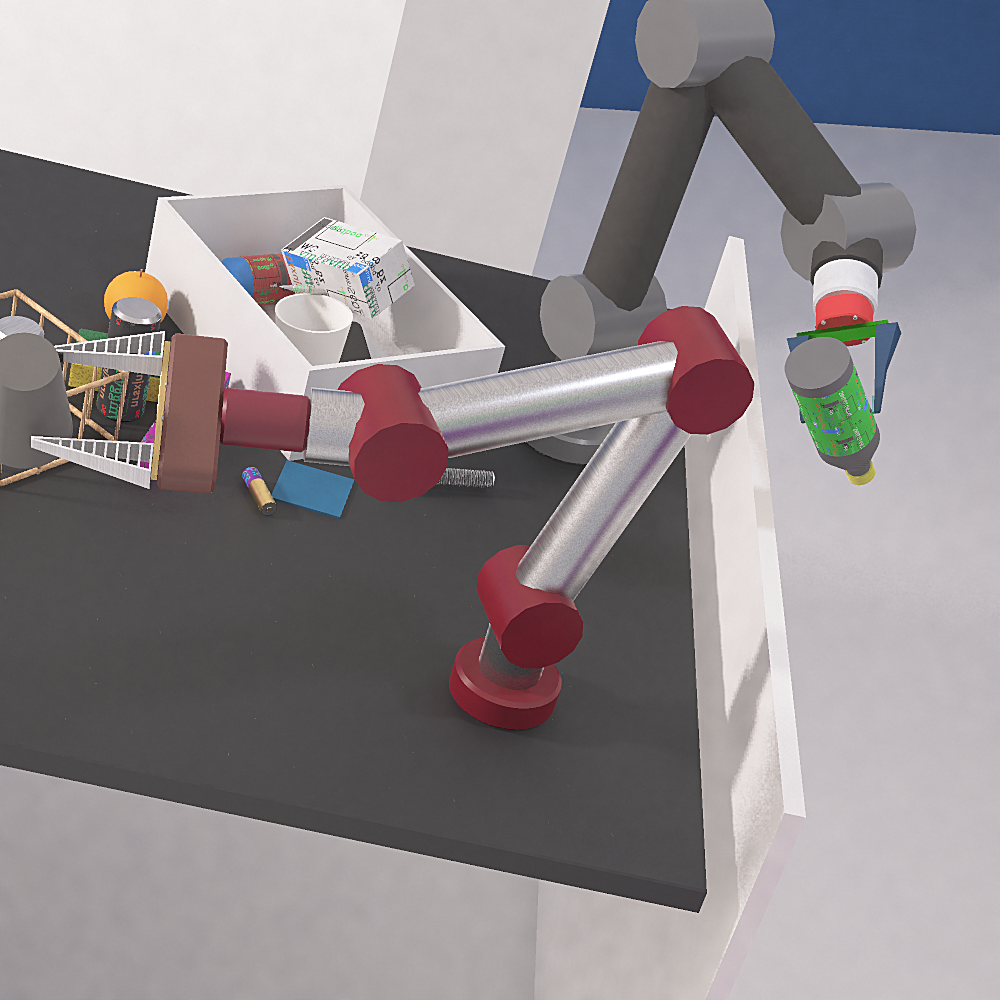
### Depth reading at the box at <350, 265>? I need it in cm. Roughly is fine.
Roughly 253 centimetres

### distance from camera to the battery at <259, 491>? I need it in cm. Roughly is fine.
Roughly 236 centimetres

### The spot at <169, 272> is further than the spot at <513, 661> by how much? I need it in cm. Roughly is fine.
Roughly 51 centimetres

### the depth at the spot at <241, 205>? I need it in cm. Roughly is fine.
Roughly 269 centimetres

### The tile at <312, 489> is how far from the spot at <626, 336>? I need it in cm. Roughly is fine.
Roughly 40 centimetres

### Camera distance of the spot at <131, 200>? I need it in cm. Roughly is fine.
Roughly 285 centimetres

